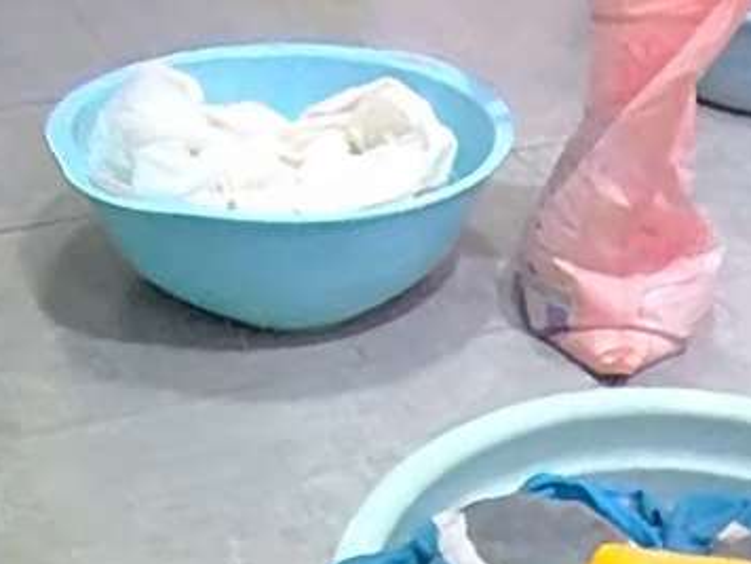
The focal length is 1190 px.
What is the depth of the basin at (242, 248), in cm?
97.7
